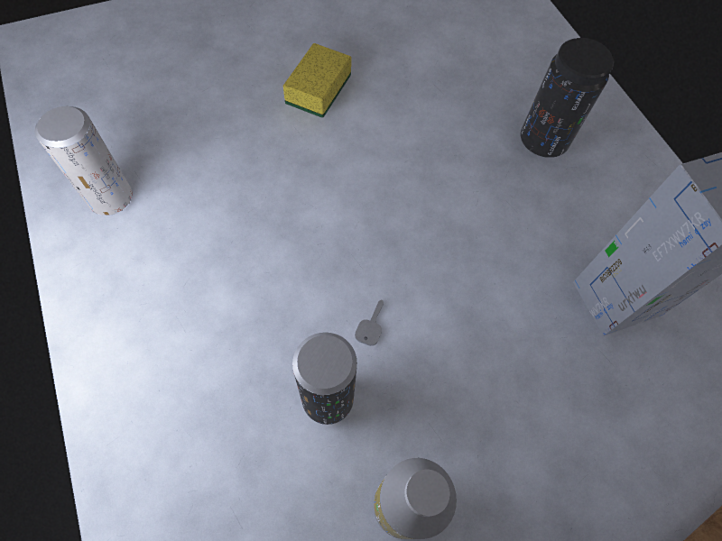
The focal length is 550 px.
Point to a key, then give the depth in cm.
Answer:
(370,328), 59.8 cm

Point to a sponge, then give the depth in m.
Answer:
(318, 80), 0.715 m

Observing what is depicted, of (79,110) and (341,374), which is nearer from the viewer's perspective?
(341,374)

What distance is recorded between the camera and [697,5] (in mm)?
1877

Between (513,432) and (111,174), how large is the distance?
51.3 centimetres

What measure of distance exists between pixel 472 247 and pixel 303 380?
301 mm

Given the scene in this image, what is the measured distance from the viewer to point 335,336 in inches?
17.91

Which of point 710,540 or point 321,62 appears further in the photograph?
point 321,62

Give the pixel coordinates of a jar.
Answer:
[566,96]

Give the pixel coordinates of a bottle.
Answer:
(415, 499)

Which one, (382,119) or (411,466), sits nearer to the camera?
(411,466)

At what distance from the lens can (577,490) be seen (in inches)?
21.02

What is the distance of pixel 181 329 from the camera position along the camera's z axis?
1.946 feet

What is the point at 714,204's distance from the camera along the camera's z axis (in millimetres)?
419

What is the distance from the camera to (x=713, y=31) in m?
1.823

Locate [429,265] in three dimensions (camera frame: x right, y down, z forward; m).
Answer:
(0.080, -0.006, 0.638)

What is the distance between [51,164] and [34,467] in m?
0.781

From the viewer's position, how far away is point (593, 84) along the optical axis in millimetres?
598

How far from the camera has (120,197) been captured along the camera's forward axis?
636mm

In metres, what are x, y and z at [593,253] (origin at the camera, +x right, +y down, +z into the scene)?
(0.278, -0.020, 0.653)

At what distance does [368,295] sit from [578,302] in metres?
0.241
